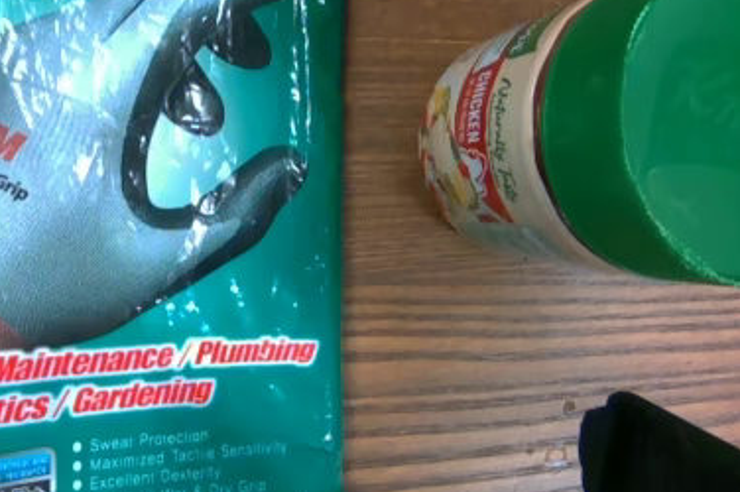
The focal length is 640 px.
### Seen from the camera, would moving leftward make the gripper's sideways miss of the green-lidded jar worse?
yes

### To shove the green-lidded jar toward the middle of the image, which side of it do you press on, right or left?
right

